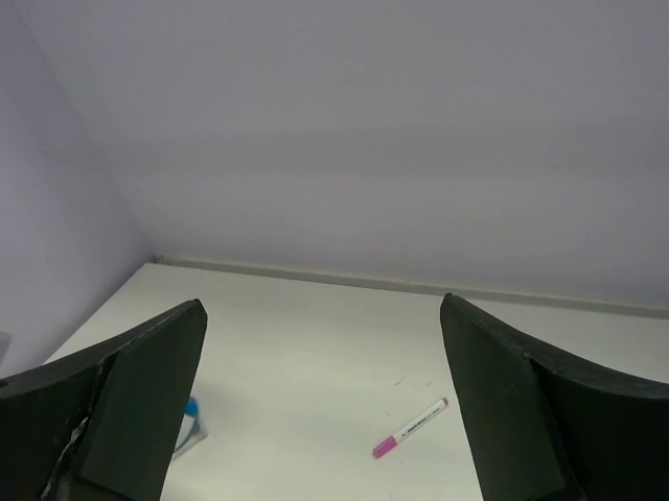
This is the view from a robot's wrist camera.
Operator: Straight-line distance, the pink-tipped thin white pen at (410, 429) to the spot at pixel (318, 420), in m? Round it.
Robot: 0.13 m
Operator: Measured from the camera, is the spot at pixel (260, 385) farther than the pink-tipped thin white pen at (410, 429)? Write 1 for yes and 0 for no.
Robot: 1
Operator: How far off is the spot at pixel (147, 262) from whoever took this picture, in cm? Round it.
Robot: 99 cm
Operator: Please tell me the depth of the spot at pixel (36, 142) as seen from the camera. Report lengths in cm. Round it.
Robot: 73 cm
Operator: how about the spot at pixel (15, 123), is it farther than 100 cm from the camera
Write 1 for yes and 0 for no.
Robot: 0
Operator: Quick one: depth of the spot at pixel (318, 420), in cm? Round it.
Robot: 58 cm
